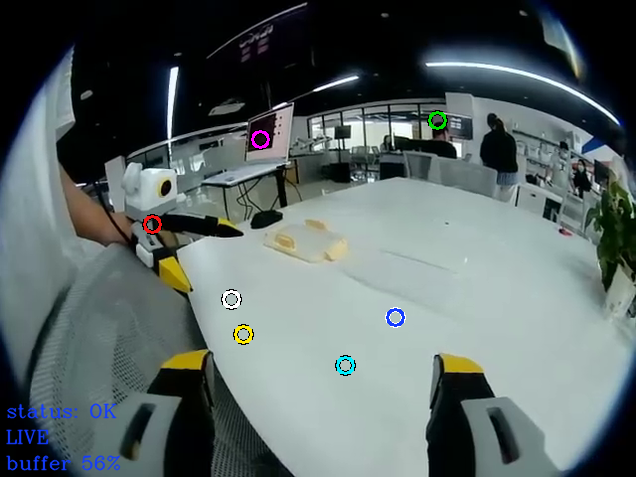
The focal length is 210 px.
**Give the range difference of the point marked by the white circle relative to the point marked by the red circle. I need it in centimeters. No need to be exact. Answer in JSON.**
{"value_cm": 9}

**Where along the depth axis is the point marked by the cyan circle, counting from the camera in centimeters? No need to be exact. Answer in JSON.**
{"value_cm": 20}

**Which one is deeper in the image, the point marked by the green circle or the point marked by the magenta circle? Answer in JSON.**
{"value": "point marked by the green circle"}

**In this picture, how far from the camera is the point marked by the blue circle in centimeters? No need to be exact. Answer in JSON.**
{"value_cm": 25}

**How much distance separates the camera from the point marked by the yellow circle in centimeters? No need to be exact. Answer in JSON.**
{"value_cm": 25}

